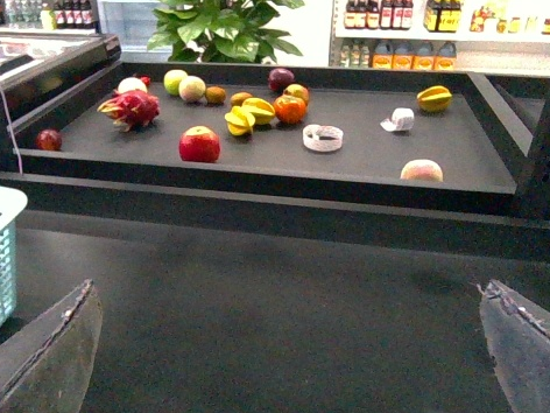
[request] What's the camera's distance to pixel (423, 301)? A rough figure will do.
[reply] 716 millimeters
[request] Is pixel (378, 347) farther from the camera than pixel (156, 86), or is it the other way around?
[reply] Pixel (156, 86)
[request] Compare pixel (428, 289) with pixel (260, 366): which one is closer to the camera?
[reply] Pixel (260, 366)
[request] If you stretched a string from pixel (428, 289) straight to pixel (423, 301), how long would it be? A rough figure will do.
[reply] 29 millimeters
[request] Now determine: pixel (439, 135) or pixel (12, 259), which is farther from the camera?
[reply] Pixel (439, 135)
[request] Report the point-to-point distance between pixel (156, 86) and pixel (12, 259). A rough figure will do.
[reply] 1047 millimeters
